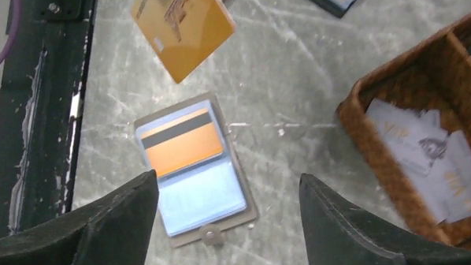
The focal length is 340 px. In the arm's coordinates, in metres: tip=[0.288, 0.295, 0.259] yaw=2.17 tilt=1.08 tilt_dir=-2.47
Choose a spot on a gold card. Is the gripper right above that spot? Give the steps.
Gold card: at (183, 18)
Going straight down, the gripper lands at: (266, 200)
Gap right in the picture ≈ -0.024 m
Gap up in the picture ≈ 0.082 m
Picture right, in the arm's axes = (cos(yaw), sin(yaw)) = (cos(2.17), sin(2.17)) = (-0.564, 0.826)
Picture up, in the arm's axes = (-sin(yaw), cos(yaw)) = (-0.826, -0.564)
Move = gap right * picture right + gap up * picture up = -0.024 * (-0.564, 0.826) + 0.082 * (-0.826, -0.564) = (-0.054, -0.066) m
Target = tip + move = (0.288, 0.295) + (-0.054, -0.066) = (0.234, 0.229) m
Distance to move = sqrt((-0.054)^2 + (-0.066)^2) = 0.085 m
Lined up (within 0.02 m)? 0.085 >= 0.02, so no
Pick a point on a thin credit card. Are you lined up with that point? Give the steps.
Thin credit card: at (183, 142)
Going straight down, the gripper lands at: (266, 200)
Gap right in the picture ≈ -0.094 m
Gap up in the picture ≈ 0.065 m
Picture right, in the arm's axes = (cos(yaw), sin(yaw)) = (cos(2.17), sin(2.17)) = (-0.564, 0.826)
Picture up, in the arm's axes = (-sin(yaw), cos(yaw)) = (-0.826, -0.564)
Move = gap right * picture right + gap up * picture up = -0.094 * (-0.564, 0.826) + 0.065 * (-0.826, -0.564) = (-0.001, -0.114) m
Target = tip + move = (0.288, 0.295) + (-0.001, -0.114) = (0.287, 0.181) m
Distance to move = sqrt((-0.001)^2 + (-0.114)^2) = 0.114 m
Lined up (within 0.02 m)? 0.114 >= 0.02, so no
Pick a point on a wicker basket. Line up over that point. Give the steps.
Wicker basket: at (433, 79)
Going straight down, the gripper lands at: (266, 200)
Gap right in the picture ≈ 0.187 m
Gap up in the picture ≈ 0.130 m
Picture right, in the arm's axes = (cos(yaw), sin(yaw)) = (cos(2.17), sin(2.17)) = (-0.564, 0.826)
Picture up, in the arm's axes = (-sin(yaw), cos(yaw)) = (-0.826, -0.564)
Move = gap right * picture right + gap up * picture up = 0.187 * (-0.564, 0.826) + 0.130 * (-0.826, -0.564) = (-0.213, 0.081) m
Target = tip + move = (0.288, 0.295) + (-0.213, 0.081) = (0.075, 0.376) m
Distance to move = sqrt((-0.213)^2 + 0.081^2) = 0.228 m
Lined up already (within 0.02 m)? 0.228 >= 0.02, so no
